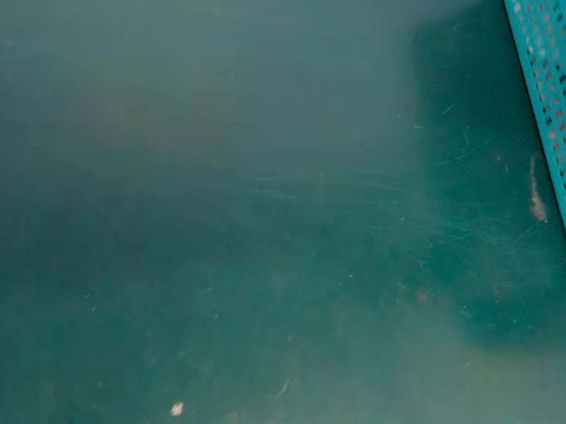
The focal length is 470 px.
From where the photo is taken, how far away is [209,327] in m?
0.267

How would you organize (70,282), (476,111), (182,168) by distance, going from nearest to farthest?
(70,282) < (182,168) < (476,111)

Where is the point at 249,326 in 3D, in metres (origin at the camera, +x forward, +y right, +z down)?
(0.273, -0.017, 0.059)

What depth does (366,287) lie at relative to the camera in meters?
0.296

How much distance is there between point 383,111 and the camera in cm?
32.7

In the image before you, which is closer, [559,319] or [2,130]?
[2,130]

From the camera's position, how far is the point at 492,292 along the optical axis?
0.320 m

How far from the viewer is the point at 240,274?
0.277 metres

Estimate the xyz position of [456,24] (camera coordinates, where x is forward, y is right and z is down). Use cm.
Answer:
(36.6, 14.6, -14.6)

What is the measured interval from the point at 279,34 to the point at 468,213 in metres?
0.180

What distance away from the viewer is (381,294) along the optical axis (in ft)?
0.977

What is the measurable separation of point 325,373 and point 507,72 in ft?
0.886

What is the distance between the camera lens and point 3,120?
0.260 m

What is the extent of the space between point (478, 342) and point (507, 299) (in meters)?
0.038

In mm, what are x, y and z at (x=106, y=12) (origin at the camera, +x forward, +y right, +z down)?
(288, -108, -116)

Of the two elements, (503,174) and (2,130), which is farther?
(503,174)

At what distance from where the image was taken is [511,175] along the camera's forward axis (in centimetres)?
34.7

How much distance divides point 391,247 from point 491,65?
180mm

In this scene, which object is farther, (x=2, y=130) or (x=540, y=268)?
(x=540, y=268)

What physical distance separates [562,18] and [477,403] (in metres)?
0.261

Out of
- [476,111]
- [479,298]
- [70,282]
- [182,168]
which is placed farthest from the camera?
[476,111]

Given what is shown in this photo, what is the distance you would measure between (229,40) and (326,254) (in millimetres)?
146

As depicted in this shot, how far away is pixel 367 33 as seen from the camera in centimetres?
33.9
